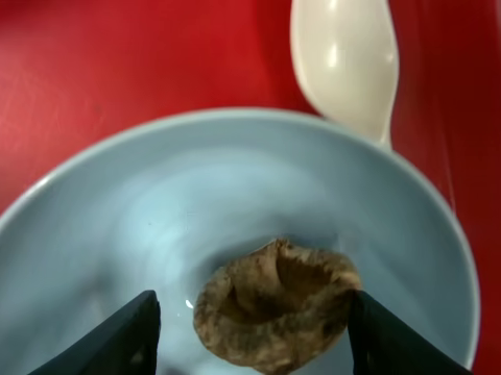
### How far should the end effector advance along its axis to be level with the light blue bowl seen at [207, 182]? A rough figure will do. Don't use digits.
three centimetres

### Looking at the image, does the light blue bowl seen at [207, 182] sit to the right of the end effector?
no

